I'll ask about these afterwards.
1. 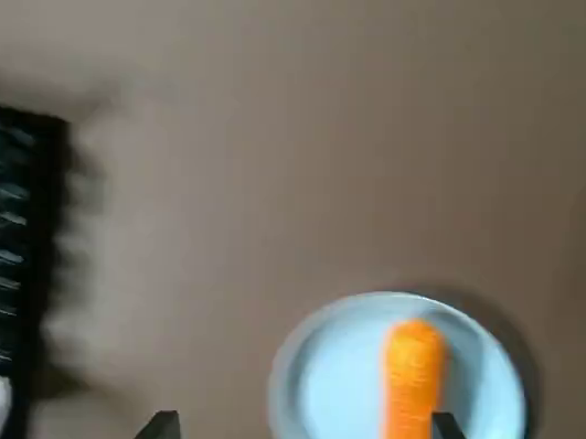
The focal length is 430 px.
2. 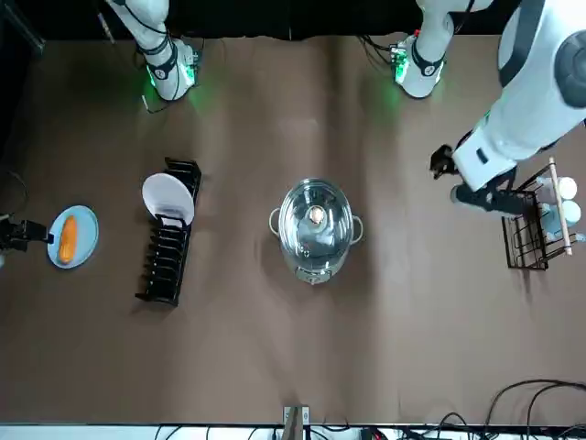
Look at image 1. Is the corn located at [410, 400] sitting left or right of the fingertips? Right
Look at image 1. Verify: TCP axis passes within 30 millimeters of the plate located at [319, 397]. No
